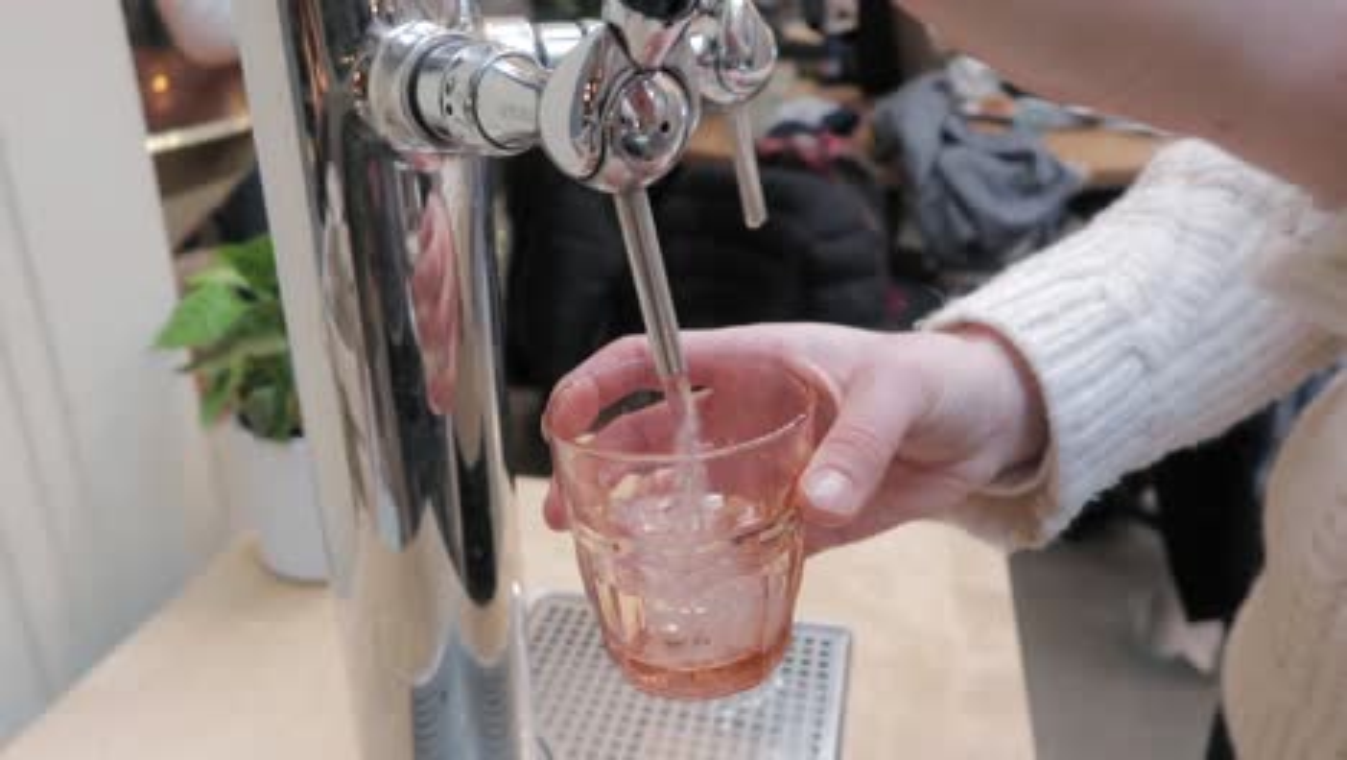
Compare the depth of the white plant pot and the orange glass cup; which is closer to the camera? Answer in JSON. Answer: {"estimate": "orange glass cup"}
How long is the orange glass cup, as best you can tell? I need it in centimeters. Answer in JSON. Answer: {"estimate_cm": 11.6}
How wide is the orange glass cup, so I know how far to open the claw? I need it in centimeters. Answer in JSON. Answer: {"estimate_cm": 7.7}
